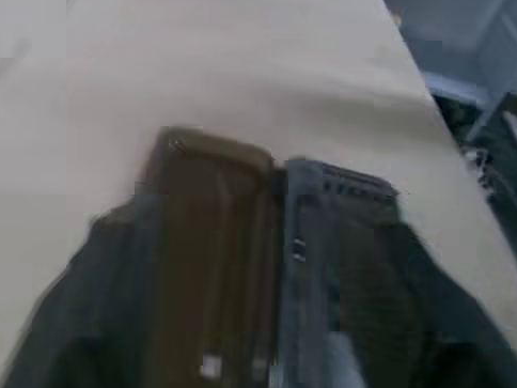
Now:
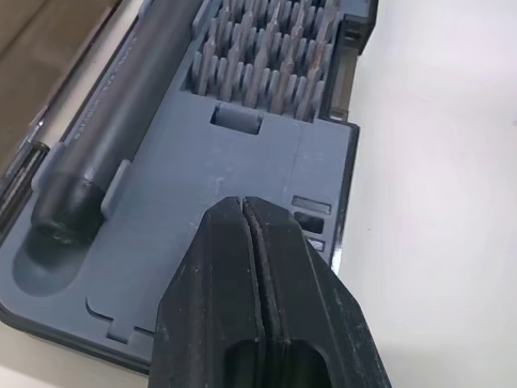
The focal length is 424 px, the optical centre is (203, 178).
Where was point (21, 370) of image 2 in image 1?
out of view
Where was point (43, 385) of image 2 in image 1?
out of view
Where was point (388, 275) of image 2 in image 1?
out of view
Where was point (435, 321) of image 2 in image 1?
out of view
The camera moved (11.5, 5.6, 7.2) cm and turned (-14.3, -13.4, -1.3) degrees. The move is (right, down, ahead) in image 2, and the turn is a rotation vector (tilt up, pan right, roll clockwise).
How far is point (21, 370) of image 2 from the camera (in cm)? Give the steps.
In image 1: out of view, so can't triangulate
Depth by eye ≈ 9.7 cm
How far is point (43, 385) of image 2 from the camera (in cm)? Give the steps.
In image 1: out of view, so can't triangulate
Depth by eye ≈ 9.5 cm
